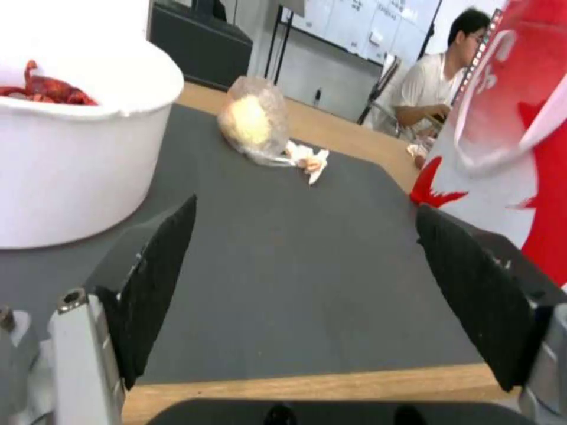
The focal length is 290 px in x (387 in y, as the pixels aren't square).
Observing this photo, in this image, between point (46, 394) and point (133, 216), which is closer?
point (46, 394)

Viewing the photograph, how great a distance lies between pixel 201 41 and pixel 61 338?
0.57 meters

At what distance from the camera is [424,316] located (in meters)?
0.32

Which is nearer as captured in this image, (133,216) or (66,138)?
(66,138)

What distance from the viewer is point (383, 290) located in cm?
31.8

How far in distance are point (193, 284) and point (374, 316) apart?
0.17m

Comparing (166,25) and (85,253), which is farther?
(166,25)

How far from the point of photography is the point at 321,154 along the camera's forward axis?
1.596 ft

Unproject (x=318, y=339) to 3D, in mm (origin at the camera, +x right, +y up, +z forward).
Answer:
(30, -78, 241)

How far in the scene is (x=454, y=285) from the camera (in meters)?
0.10

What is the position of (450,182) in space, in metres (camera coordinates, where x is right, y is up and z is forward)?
(0.281, 0.040, 0.476)

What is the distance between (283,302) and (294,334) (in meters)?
0.03

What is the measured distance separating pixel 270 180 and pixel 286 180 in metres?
0.03

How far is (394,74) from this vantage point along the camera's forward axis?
2.24 meters

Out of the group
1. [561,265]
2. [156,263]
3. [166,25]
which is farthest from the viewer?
[166,25]

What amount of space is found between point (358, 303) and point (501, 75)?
1.019 feet

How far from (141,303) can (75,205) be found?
5.83 inches

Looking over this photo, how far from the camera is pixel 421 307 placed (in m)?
0.32

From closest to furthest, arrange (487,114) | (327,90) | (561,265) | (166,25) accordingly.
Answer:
1. (561,265)
2. (487,114)
3. (166,25)
4. (327,90)

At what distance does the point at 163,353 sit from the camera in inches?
7.36

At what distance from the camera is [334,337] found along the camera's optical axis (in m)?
0.25

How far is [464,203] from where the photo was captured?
451mm

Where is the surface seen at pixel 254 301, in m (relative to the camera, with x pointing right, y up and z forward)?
(-0.024, -0.055, 0.243)
